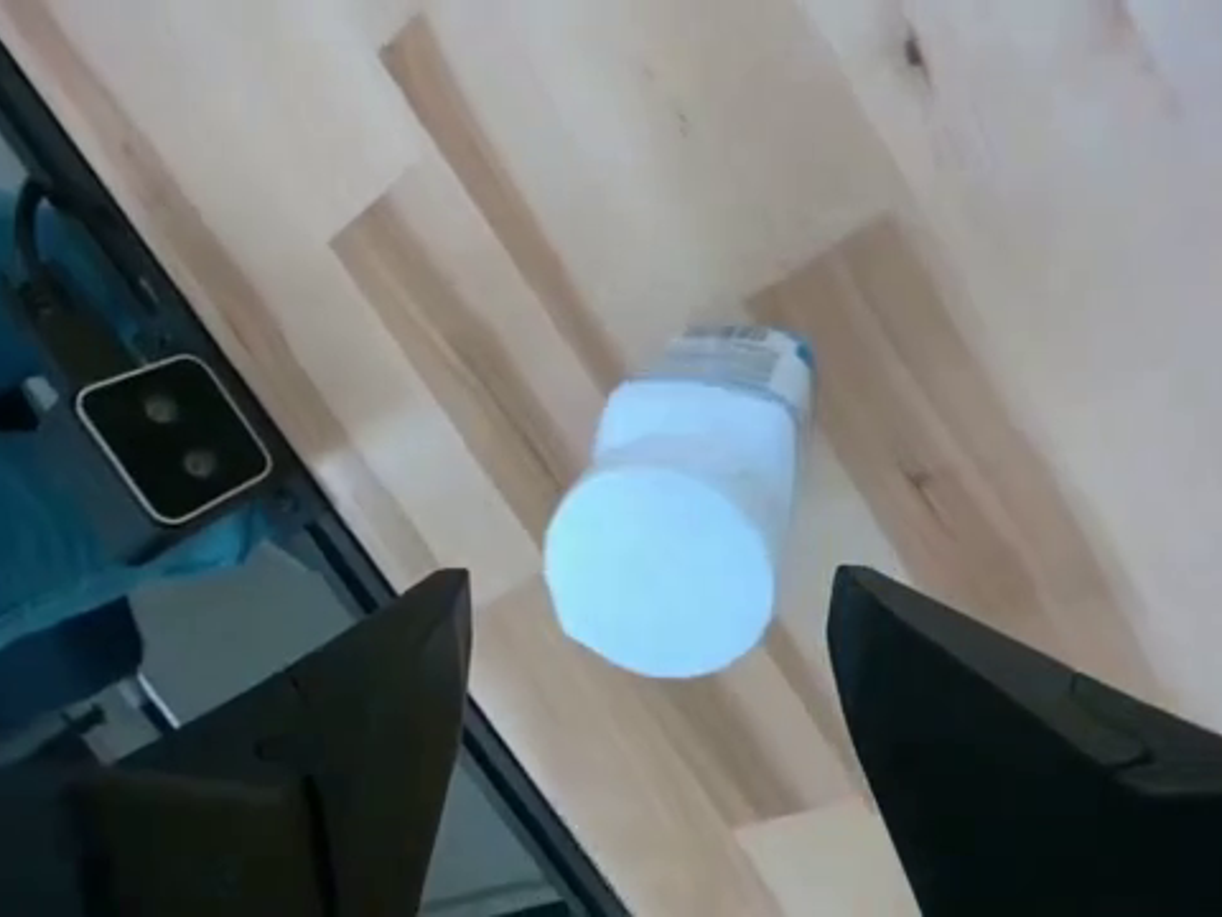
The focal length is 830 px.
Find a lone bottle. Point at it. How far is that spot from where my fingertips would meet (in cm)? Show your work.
Where the fingertips would meet: at (661, 607), depth ~ 10.9 cm
Lone bottle: at (675, 520), depth ~ 13.0 cm
Ahead = object depth - fingertip depth = 13.0 - 10.9 = 2.1 cm
Right of the fingertips ~ 0.4 cm
Down from the fingertips ~ -1.0 cm
Distance = sqrt(ahead**2 + right**2 + down**2) = sqrt(2.1**2 + 0.4**2 + (-1.0)**2) = 2.4 cm
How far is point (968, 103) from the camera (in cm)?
16.7
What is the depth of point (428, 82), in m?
0.202
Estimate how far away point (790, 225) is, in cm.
18.7
